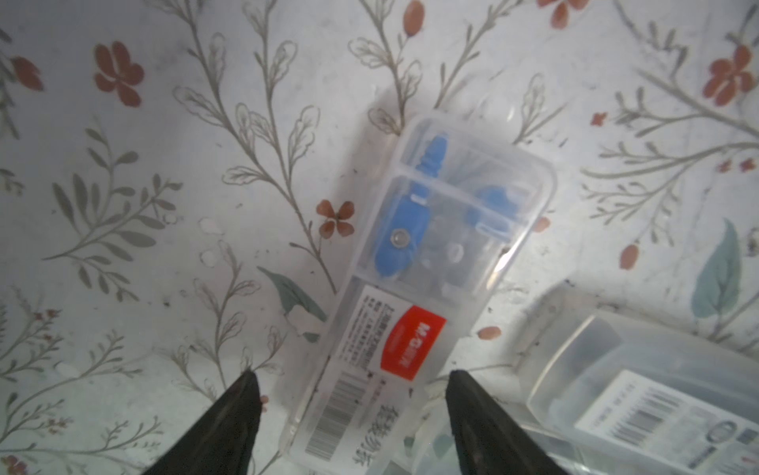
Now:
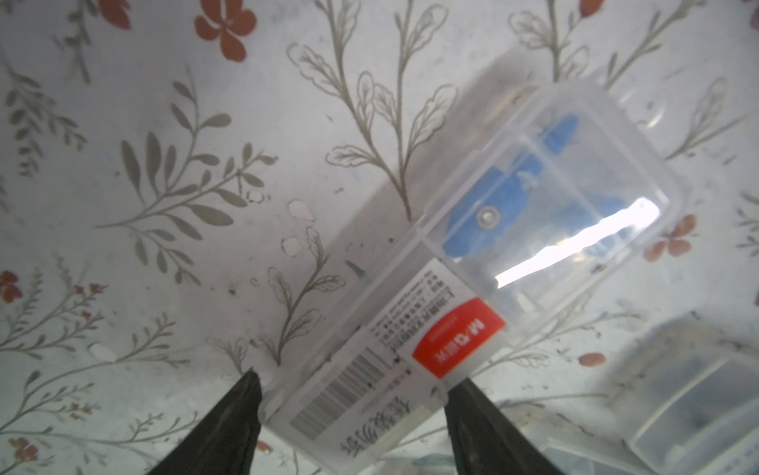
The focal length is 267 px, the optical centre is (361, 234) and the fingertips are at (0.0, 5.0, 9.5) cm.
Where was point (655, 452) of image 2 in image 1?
[542, 407]
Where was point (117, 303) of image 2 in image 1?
[72, 324]
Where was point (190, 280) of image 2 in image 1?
[130, 297]
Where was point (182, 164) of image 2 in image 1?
[106, 197]
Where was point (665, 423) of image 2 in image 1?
[550, 380]
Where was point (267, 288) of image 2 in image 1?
[195, 298]
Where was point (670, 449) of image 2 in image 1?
[551, 403]
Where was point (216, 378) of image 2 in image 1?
[167, 383]
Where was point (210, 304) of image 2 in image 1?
[150, 317]
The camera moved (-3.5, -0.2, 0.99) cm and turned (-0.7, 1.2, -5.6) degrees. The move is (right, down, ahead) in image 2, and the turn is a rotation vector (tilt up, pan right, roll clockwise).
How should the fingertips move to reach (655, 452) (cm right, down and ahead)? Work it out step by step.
Same point in image 1: (542, 407)
Lens distortion: small
Corrected for the turn = (542, 407) rotated by (0.7, -1.2, 5.6) degrees = (515, 416)
Parallax in x = 515 - 655 = -140 px
Pixels from centre = 515 - 361 = 154 px
Depth = (focal length · move right - pixels from centre · move ahead) / parallax = (267 · (-3.5) - 154 · 0.99) / (-140) = (-934.5 - 152.46) / (-140) = -1086.96 / (-140) = 7.8 cm
Right of the camera ≈ 8.6 cm
Down from the camera ≈ 6.0 cm
From the fingertips = (right, down, depth) - fingertips = (8.6, 6.0, 7.8) - (0.0, 5.0, 9.5) = (8.6, 1.0, -1.7) cm
Between the fingers? no
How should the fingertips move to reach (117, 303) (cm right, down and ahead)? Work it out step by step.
Same point in image 1: (72, 324)
Lens distortion: small
Corrected for the turn = (72, 324) rotated by (0.7, -1.2, 5.6) degrees = (53, 293)
Parallax in x = 53 - 117 = -64 px
Pixels from centre = 53 - 361 = -308 px
Depth = (focal length · move right - pixels from centre · move ahead) / parallax = (267 · (-3.5) - (-308) · 0.99) / (-64) = (-934.5 - (-304.92)) / (-64) = -629.58 / (-64) = 9.8 cm
Right of the camera = (x - centre x) · depth / focal length = (117 - 361) · 9.8 / 267 = -9.0 cm
Down from the camera = (y - centre y) · depth / focal length = (303 - 234) · 9.8 / 267 = 2.5 cm
From the fingertips = (right, down, depth) - fingertips = (-9.0, 2.5, 9.8) - (0.0, 5.0, 9.5) = (-9.0, -2.5, 0.3) cm
Between the fingers? no
